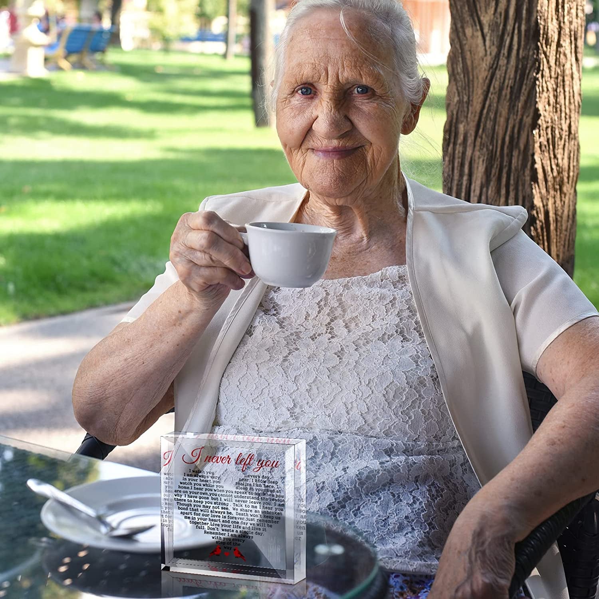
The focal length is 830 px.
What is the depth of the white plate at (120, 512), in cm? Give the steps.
Edge pixels: (40, 516), (213, 544)
True size parallel to the image plane ≈ 30.6 cm
Size in pixels = √((213 − 40)² + (544 − 516)²) = 175 px
Distance = focal length × true size / size in pixels = 830 × 30.6 / 175 = 145.1 cm
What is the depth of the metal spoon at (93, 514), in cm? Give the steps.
Edge pixels: (26, 483), (148, 530)
True size parallel to the image plane ≈ 23.1 cm
Size in pixels = √((148 − 26)² + (530 − 483)²) = 131 px
Distance = focal length × true size / size in pixels = 830 × 23.1 / 131 = 146.4 cm
